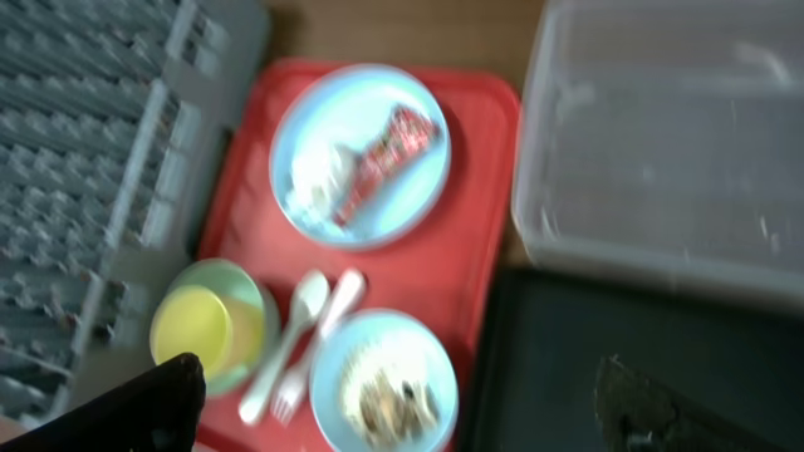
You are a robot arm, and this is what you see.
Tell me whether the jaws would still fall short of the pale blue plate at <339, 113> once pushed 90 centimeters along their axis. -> No
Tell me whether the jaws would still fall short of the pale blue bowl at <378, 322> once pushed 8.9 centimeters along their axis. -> Yes
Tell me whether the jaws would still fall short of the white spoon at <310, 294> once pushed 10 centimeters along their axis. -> Yes
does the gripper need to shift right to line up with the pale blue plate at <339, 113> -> No
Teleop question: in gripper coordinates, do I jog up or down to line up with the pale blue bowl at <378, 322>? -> Down
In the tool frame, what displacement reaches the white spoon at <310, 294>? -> 8.6 centimeters to the left; 15.2 centimeters down; 25.7 centimeters forward
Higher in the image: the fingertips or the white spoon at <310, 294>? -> The white spoon at <310, 294>
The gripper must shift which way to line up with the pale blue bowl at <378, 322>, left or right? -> Left
